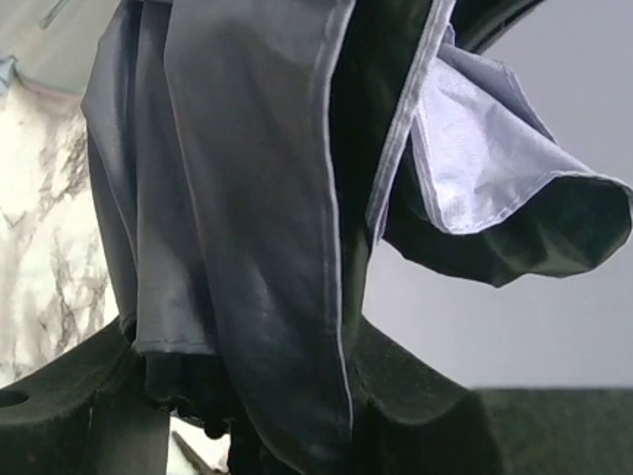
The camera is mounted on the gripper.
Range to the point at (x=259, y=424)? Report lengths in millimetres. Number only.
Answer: 87
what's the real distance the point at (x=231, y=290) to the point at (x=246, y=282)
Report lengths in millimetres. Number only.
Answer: 3
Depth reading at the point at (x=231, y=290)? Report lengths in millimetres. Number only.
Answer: 85
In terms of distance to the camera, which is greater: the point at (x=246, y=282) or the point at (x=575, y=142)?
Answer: point at (x=575, y=142)
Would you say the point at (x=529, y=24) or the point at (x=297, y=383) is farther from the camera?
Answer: point at (x=529, y=24)
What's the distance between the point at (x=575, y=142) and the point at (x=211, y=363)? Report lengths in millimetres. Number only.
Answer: 660
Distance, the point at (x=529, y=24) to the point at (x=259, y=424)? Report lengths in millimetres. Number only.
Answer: 764
